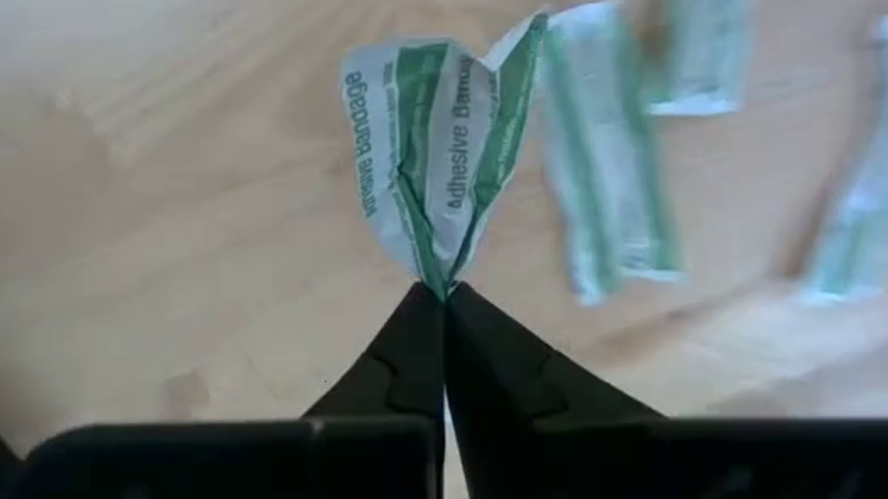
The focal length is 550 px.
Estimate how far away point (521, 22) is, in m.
0.13
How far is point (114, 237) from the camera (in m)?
0.14
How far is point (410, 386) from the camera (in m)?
0.07
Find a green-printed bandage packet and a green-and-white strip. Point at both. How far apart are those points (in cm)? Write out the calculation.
Green-printed bandage packet: pixel (604, 180), depth ≈ 15.1 cm
Green-and-white strip: pixel (875, 207), depth ≈ 16.4 cm
Gap in the image plane ≈ 8.8 cm
Depth gap = 16.4 − 15.1 = 1.3 cm
Total distance = √(gap in the image plane² + depth gap²) = √(8.8² + 1.3²) = 8.9 cm
